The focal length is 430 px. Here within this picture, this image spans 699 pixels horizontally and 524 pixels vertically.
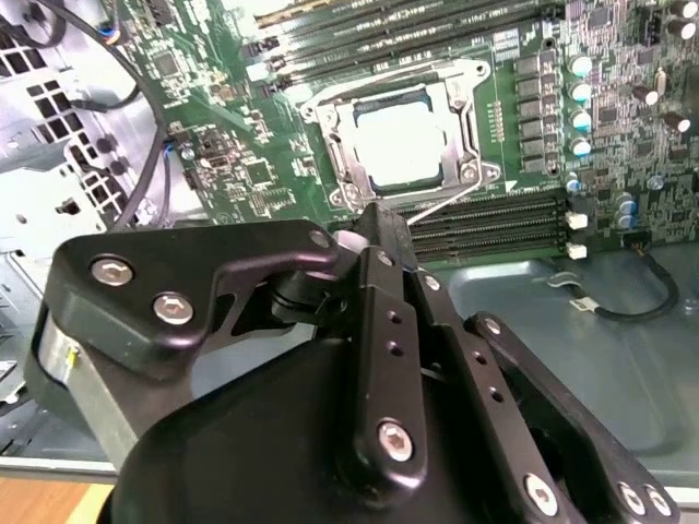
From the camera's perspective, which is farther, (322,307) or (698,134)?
(698,134)

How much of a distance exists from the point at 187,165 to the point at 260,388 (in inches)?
9.70

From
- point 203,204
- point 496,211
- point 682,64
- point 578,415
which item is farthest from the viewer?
point 203,204

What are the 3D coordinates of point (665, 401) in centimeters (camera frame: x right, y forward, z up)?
(13.4, 18.1, -6.0)

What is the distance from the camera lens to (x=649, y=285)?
9.08 inches

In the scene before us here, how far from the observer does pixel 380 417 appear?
0.067 metres

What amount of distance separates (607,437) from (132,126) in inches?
12.32

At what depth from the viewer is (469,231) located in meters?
0.270

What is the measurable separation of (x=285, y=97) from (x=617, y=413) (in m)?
0.227

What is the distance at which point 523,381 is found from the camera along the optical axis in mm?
106

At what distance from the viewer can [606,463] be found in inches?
3.36

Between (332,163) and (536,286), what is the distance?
0.144m

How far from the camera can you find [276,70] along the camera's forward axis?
23.5 centimetres

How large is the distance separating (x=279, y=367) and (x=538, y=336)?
0.190 meters

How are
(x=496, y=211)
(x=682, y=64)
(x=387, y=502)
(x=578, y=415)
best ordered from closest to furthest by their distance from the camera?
1. (x=387, y=502)
2. (x=578, y=415)
3. (x=682, y=64)
4. (x=496, y=211)

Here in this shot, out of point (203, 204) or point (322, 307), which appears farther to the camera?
point (203, 204)

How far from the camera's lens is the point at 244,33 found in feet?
0.755

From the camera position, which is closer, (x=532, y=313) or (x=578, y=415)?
(x=578, y=415)

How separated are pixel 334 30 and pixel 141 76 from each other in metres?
0.123

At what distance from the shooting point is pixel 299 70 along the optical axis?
233mm

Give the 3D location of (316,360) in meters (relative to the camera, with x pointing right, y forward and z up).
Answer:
(-0.006, 0.084, -0.020)

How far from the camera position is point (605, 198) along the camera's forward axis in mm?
241

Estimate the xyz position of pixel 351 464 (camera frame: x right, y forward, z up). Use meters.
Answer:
(0.000, 0.062, -0.030)
